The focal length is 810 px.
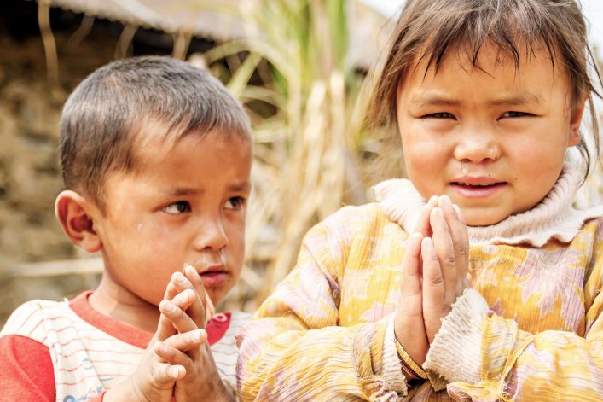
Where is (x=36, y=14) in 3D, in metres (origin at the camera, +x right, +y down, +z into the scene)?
(-1.86, -1.30, 5.85)

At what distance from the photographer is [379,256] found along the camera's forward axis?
1.47m

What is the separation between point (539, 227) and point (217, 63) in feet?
17.3

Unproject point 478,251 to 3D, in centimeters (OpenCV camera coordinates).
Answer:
(30, 9, 138)

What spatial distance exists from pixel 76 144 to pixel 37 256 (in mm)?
4324

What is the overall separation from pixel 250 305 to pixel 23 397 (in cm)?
230

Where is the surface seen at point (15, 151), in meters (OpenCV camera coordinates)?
(-2.01, -0.34, 5.79)

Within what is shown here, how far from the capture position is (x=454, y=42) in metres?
1.37

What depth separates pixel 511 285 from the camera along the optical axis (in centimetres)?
135

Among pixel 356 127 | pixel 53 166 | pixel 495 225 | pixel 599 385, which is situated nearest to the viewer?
pixel 599 385

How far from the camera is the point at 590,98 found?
1.52m

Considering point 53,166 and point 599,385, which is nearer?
point 599,385

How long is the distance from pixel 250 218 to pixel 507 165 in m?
2.29

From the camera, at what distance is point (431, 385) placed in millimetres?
1313

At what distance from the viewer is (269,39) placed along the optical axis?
369 cm

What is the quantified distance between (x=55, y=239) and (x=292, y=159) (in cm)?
310

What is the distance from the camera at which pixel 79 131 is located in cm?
173

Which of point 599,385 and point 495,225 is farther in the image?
point 495,225

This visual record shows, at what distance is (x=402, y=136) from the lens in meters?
1.48

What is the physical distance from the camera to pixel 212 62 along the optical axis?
625cm

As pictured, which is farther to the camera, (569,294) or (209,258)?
(209,258)

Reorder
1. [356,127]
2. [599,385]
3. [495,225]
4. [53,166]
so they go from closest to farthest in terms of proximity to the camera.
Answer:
[599,385] < [495,225] < [356,127] < [53,166]

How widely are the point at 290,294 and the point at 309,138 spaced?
6.20 feet
